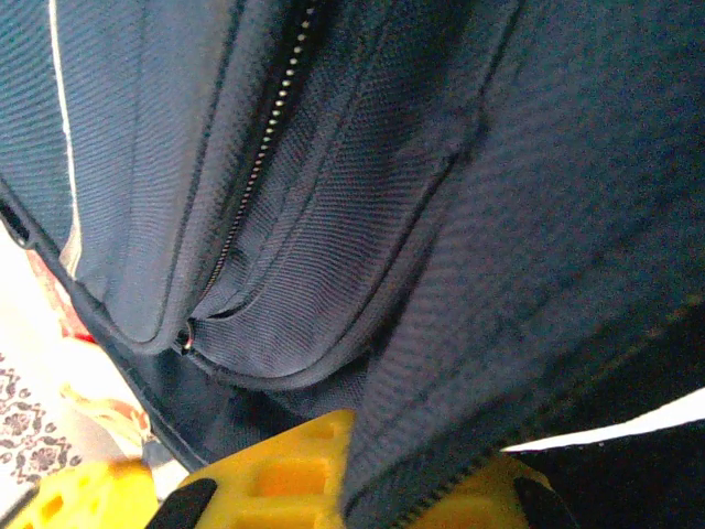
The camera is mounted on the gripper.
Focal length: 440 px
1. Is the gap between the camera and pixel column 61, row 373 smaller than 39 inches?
yes
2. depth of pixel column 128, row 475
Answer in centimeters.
16.8 centimeters.
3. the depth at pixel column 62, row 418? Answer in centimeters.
Somewhere near 61.3 centimeters.
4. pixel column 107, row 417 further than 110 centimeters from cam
no
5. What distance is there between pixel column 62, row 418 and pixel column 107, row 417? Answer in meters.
About 0.221 meters, straight-line.
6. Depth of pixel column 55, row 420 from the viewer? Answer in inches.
Close to 23.9 inches.
